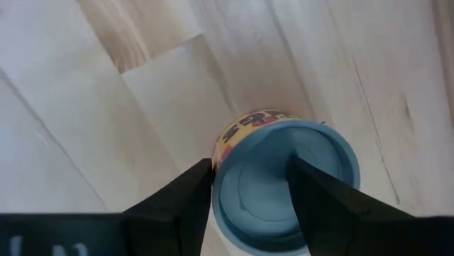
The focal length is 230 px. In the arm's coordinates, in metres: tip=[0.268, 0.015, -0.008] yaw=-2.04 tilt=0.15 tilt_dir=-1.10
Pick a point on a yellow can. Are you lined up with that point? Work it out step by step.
Yellow can: pixel (284, 186)
Going straight down, the gripper lands at: (251, 169)
Error right in the image ≈ 0.014 m
Error up in the image ≈ -0.005 m
Image right, in the arm's axes = (cos(yaw), sin(yaw)) = (cos(-2.04), sin(-2.04)) = (-0.452, -0.892)
Image up, in the arm's axes = (-sin(yaw), cos(yaw)) = (0.892, -0.452)
Move = error right × image right + error up × image up = 0.014 × (-0.452, -0.892) + (-0.005) × (0.892, -0.452) = (-0.011, -0.010) m
Target = tip + move = (0.268, 0.015) + (-0.011, -0.010) = (0.257, 0.005) m
Distance to move = √((-0.011)² + (-0.010)²) = 0.015 m
Lined up (within 0.02 m)? 0.015 < 0.02, so yes
